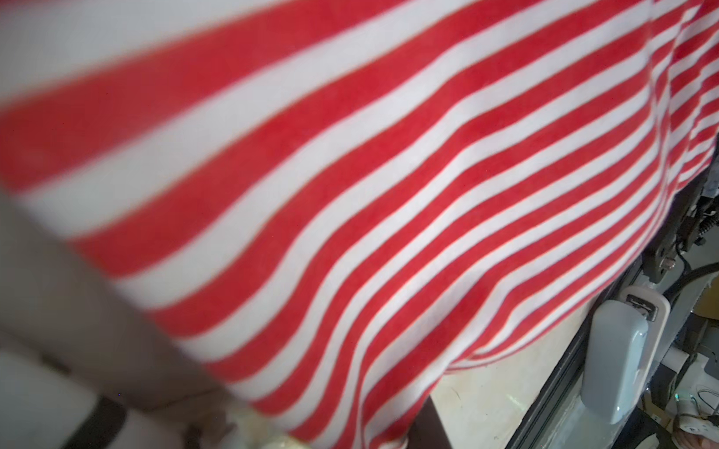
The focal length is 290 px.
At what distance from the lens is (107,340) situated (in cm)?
6.0

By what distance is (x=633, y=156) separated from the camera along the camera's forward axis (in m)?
0.087

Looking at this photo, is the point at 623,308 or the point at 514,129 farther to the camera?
the point at 623,308

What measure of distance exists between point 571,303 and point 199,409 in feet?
0.408

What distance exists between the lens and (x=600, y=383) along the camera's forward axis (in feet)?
0.711

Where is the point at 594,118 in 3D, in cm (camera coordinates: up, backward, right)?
(2.6, -7.3, 6.2)

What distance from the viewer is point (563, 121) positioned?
7.0 centimetres

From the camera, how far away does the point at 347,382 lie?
0.232 feet

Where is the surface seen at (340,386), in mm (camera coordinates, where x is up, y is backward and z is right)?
(-36, -69, -4)

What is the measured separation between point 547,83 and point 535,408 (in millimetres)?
236

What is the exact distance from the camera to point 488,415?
169mm

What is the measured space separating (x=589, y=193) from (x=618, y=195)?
1.6cm

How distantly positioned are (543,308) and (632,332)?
154mm

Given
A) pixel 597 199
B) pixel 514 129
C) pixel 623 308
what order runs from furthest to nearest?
1. pixel 623 308
2. pixel 597 199
3. pixel 514 129

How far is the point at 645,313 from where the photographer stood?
7.83 inches

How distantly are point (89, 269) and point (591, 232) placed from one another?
5.22 inches

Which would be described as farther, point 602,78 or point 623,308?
point 623,308

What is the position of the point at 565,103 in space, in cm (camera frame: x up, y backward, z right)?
(2.7, -6.7, 5.0)

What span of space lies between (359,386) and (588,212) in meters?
0.087

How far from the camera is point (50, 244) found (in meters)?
0.052

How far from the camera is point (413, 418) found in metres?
0.071

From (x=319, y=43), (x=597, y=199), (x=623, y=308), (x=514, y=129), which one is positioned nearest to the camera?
(x=319, y=43)
